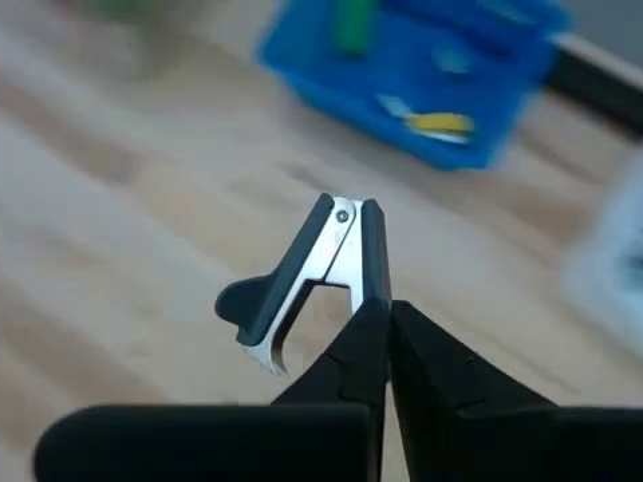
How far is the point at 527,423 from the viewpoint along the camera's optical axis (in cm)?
3.9

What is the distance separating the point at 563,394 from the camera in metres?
0.266

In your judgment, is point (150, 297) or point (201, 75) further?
point (201, 75)

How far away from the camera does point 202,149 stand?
1.041 feet

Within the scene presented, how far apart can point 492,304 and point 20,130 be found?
0.361 meters

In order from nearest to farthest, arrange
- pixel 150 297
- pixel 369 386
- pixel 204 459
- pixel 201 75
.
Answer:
pixel 204 459 < pixel 369 386 < pixel 150 297 < pixel 201 75

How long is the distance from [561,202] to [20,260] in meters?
0.378

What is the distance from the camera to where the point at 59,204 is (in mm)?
322

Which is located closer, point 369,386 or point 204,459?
point 204,459

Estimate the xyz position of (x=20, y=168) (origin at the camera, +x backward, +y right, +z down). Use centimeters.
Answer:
(-32.9, -21.9, -5.3)

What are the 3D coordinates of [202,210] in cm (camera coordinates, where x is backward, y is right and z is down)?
(-31.0, -8.2, -2.1)

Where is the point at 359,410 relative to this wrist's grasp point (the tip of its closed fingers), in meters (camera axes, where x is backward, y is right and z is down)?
(0.072, -0.014, -0.005)

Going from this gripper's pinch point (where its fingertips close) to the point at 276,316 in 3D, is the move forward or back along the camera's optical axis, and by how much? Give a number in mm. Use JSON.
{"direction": "forward", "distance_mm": 18}

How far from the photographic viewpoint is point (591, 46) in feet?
0.971

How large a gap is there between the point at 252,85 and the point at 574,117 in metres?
0.230

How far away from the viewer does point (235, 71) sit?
0.325 m

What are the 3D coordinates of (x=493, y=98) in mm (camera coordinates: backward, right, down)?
(-290, 117, -97)

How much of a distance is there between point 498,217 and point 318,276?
0.671 ft

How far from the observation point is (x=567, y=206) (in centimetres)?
28.5

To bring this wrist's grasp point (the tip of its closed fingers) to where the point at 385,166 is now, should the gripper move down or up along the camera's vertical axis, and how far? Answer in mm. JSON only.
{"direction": "up", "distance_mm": 71}

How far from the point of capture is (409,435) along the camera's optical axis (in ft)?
0.269

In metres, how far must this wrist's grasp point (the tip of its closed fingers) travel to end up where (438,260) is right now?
0.190

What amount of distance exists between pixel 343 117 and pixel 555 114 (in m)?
0.150

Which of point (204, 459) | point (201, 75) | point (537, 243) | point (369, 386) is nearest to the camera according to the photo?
point (204, 459)

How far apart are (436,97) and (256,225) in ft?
0.507

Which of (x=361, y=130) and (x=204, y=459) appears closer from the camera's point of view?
(x=204, y=459)

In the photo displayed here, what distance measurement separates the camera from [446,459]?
0.061 metres
